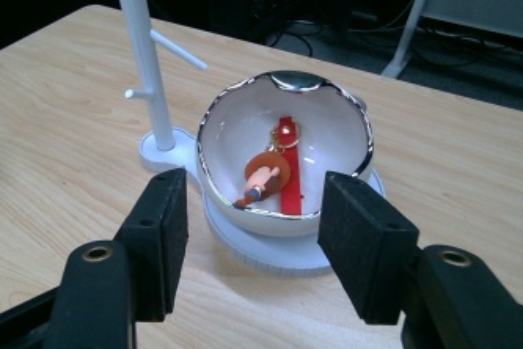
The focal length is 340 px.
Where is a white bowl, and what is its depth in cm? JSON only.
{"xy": [242, 109], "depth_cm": 30.8}
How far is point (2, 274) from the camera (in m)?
0.30
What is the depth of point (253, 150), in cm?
32.8
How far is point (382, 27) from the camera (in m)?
1.71
